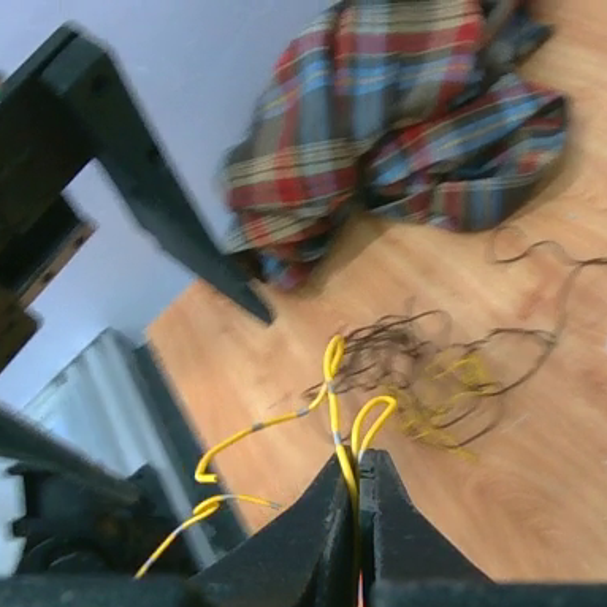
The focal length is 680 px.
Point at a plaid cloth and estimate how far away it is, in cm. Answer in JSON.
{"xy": [404, 127], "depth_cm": 56.3}
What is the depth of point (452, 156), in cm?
54.6
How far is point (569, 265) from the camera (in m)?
0.51
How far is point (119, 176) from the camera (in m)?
0.24
